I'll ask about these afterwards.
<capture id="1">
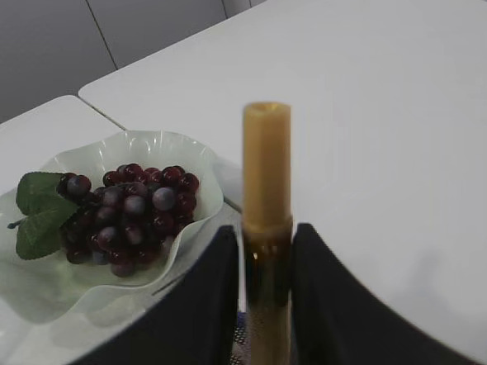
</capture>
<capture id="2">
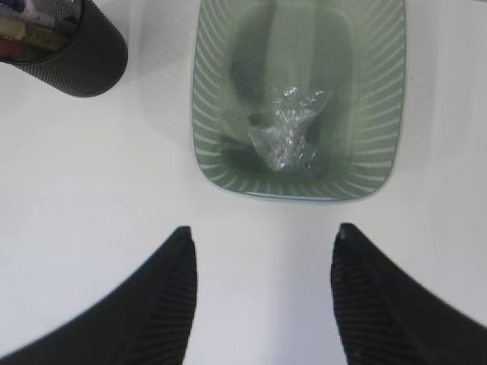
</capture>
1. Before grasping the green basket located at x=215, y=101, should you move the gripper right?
No.
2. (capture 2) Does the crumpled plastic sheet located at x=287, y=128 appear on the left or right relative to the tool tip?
With the gripper as reference, the crumpled plastic sheet located at x=287, y=128 sits to the right.
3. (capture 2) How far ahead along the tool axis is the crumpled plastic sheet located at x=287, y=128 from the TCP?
Along where the gripper points, the separation between its tips and the crumpled plastic sheet located at x=287, y=128 is 0.221 meters.
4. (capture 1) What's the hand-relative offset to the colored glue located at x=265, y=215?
In gripper coordinates, the offset from the fingertips to the colored glue located at x=265, y=215 is 0.001 meters to the right, 0.017 meters up and 0.015 meters back.
